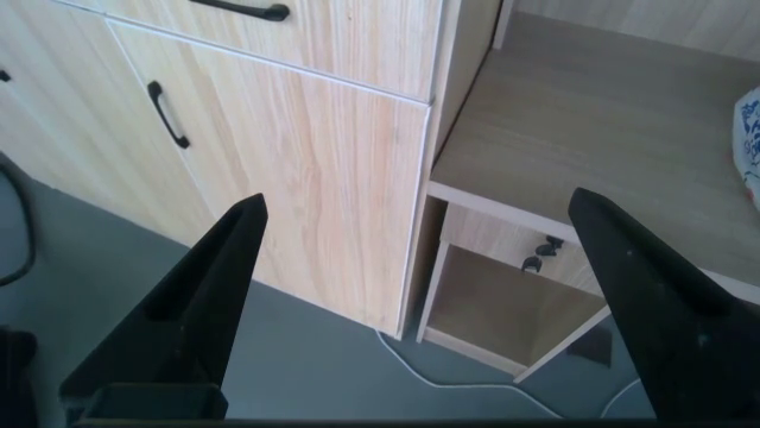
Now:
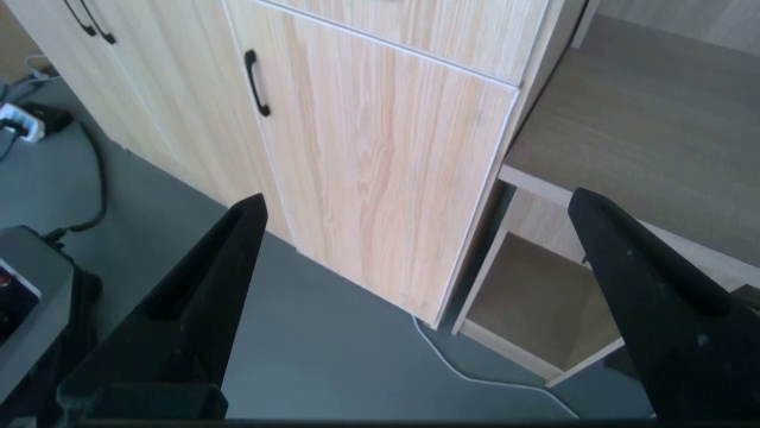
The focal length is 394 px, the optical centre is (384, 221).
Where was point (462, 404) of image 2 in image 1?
[433, 414]
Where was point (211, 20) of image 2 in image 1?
[106, 53]
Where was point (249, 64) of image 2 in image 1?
[155, 96]
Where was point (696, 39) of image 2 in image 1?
[612, 32]
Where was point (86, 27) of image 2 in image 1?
out of view
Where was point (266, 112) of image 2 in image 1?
[185, 143]
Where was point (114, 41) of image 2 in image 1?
[8, 77]
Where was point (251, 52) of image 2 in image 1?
[154, 84]
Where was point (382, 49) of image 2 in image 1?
[287, 73]
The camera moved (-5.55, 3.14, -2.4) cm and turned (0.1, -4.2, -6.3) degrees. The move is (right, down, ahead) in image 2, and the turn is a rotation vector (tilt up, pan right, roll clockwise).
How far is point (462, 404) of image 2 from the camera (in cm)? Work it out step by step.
Match in image 1: (433, 414)
Lens distortion: small
Without the rotation = (433, 414) rotated by (-0.1, 4.2, 6.3) degrees = (441, 423)
Shift in x = 441 - 462 = -21 px
Pixels from centre = 441 - 384 = 57 px
Depth = (focal length * move right - pixels from centre * move ahead) / shift = (394 * (-5.55) - 57 * (-2.4)) / (-21) = (-2186.7 - (-136.8)) / (-21) = -2049.9 / (-21) = 97.6 cm
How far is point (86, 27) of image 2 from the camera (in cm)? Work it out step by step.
Match in image 1: out of view, so can't triangulate
Depth ~ 77.8 cm
